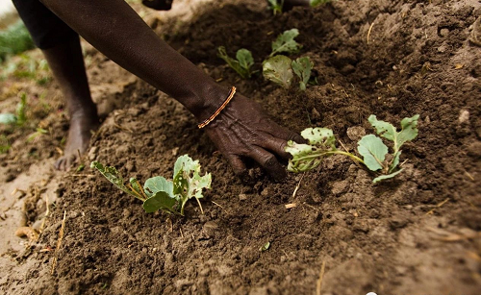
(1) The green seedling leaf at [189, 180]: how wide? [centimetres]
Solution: ~4.4cm
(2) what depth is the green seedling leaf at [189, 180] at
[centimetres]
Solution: ~55.5cm
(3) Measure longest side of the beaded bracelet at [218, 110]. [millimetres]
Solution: ~68mm
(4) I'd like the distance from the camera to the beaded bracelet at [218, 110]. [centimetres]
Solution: ~58.8cm
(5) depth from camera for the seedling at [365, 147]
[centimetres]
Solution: ~51.1cm
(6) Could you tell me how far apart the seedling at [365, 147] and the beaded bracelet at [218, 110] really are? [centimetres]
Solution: ~18.7cm
